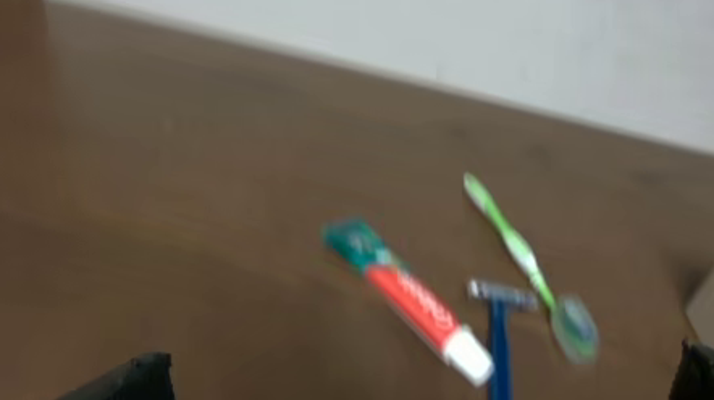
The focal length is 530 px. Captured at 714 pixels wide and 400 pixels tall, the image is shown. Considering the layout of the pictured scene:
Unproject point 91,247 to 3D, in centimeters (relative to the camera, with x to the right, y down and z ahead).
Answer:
(-16.1, 2.9, 33.9)

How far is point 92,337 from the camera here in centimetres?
28.7

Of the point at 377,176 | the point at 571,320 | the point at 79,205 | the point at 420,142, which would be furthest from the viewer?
the point at 420,142

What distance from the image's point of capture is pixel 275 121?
49.7 centimetres

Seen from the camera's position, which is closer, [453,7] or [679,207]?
[679,207]

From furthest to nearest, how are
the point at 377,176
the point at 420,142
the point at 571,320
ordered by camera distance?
the point at 420,142 > the point at 377,176 > the point at 571,320

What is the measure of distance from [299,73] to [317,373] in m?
0.393

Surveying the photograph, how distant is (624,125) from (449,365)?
1.402ft

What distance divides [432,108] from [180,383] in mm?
388

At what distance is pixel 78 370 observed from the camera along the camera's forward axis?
0.271 m

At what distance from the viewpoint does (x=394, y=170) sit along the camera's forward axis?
45.3 cm

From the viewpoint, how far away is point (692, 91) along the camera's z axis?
53.7 centimetres

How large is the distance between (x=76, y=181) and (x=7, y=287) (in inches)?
4.10

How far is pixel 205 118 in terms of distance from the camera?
1.597ft

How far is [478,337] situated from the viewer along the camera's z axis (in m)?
0.309

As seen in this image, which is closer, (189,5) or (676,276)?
(676,276)

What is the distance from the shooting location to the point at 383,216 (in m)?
0.397

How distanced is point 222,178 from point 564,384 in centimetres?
28.2

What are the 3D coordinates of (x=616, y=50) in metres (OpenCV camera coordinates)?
(0.280, -0.162, 0.536)

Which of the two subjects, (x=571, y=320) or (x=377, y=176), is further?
(x=377, y=176)

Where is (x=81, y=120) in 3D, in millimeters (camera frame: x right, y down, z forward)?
(-226, -67, 459)

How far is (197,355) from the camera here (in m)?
0.283

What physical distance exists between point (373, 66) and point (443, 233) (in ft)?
0.984
